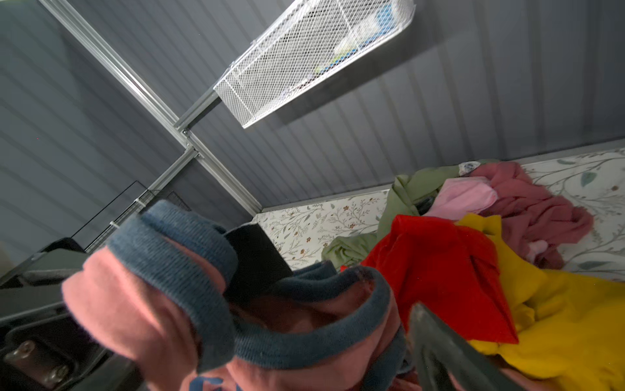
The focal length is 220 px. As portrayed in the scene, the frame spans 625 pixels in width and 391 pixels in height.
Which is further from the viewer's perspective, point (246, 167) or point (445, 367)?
point (246, 167)

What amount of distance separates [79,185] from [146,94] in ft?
1.137

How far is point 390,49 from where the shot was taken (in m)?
0.421

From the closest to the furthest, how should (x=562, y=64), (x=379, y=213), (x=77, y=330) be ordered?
1. (x=77, y=330)
2. (x=562, y=64)
3. (x=379, y=213)

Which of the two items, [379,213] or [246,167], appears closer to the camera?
[379,213]

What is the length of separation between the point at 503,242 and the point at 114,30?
3.357 ft

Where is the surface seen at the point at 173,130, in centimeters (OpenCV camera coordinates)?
(-48.0, -21.5, 83.2)

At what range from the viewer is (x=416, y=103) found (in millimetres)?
470

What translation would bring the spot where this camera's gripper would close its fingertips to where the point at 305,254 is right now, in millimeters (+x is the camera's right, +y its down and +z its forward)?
(15, 122, 544)

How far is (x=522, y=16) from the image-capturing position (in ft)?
1.078

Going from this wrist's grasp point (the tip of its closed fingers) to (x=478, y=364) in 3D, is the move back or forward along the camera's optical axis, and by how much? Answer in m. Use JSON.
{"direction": "back", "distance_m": 0.031}

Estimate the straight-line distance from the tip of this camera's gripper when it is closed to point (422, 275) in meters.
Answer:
0.239

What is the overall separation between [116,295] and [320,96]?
551 millimetres

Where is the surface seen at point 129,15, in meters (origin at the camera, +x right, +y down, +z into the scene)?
(-0.462, -0.445, 0.592)

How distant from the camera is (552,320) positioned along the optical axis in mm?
223

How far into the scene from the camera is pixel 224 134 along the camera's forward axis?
78.9 centimetres

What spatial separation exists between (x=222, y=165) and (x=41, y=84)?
0.531 m

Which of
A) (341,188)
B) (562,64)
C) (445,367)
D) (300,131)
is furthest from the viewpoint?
(341,188)

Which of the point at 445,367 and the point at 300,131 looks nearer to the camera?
the point at 445,367

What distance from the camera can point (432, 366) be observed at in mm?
82

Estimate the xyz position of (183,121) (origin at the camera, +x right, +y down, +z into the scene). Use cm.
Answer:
(-42.2, -23.5, 79.1)

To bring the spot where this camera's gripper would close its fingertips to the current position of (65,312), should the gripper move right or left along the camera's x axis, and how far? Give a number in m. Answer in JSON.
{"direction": "left", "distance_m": 0.117}

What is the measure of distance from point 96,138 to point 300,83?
672mm

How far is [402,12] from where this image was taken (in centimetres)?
28.9

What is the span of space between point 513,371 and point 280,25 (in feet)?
1.921

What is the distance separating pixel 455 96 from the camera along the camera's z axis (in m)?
0.434

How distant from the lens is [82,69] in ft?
2.190
